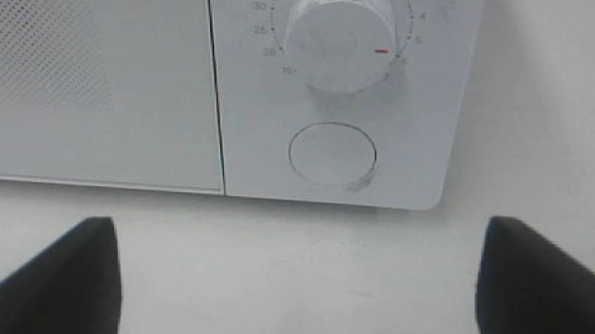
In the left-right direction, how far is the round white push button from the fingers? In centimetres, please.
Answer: 1.7 cm right
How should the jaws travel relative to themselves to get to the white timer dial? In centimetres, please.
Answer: 1.5 cm right; 1.9 cm up; 9.6 cm forward
